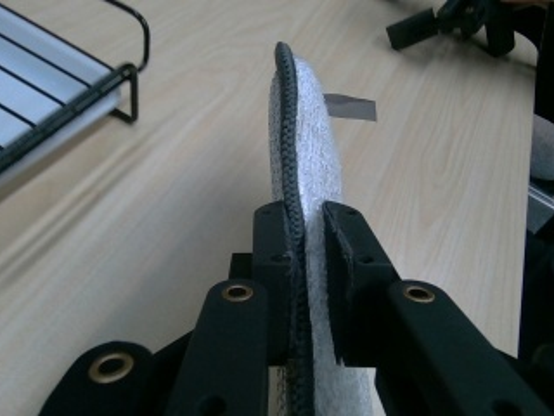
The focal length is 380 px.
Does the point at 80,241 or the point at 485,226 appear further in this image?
the point at 485,226

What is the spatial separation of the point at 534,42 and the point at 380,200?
371 millimetres

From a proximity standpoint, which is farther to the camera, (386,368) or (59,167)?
(59,167)

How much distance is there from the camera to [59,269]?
168mm

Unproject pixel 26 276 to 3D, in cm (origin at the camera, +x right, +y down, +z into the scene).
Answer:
(-11.0, 3.0, 16.2)

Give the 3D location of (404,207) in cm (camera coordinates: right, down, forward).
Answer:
(8.3, -0.1, 24.7)

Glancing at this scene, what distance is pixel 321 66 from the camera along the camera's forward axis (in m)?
0.31

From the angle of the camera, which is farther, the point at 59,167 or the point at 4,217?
the point at 59,167

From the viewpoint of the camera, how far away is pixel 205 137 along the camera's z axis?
9.20 inches

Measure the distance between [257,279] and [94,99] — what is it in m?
0.14

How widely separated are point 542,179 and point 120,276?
5.277ft

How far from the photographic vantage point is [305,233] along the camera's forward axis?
0.10 meters

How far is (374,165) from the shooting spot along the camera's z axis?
0.26 metres

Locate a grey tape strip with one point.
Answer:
(350,106)

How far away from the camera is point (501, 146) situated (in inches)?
12.46

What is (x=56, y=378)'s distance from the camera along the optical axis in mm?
146

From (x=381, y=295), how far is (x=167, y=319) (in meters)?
0.12

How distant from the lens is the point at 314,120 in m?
0.14
